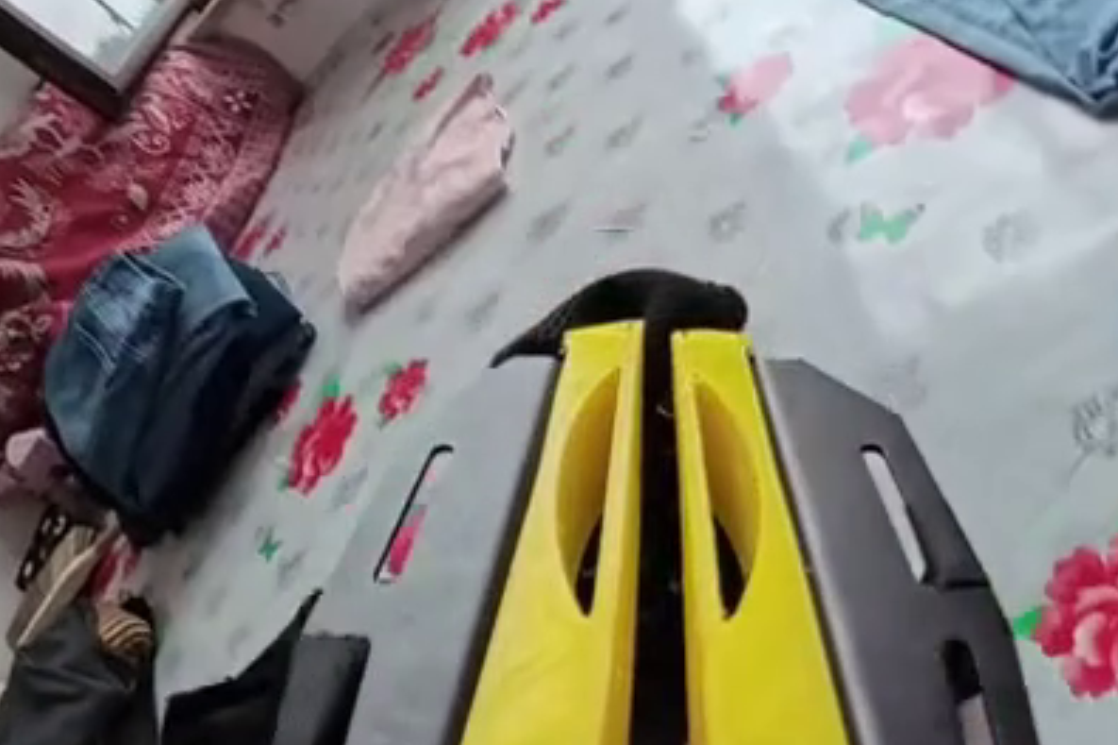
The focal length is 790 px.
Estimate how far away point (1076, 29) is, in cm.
48.1
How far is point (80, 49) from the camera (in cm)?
162.1
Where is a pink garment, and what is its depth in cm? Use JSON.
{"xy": [451, 177], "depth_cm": 95.3}
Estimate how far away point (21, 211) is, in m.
1.462
